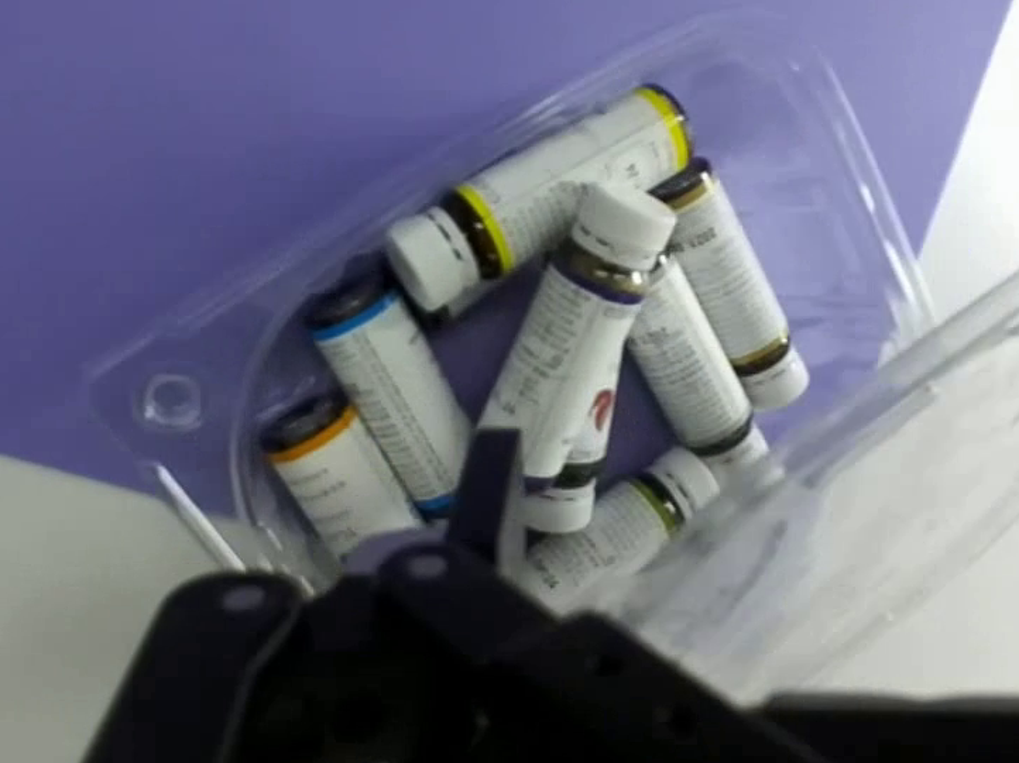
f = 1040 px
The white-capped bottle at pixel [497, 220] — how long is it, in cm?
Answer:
7.9
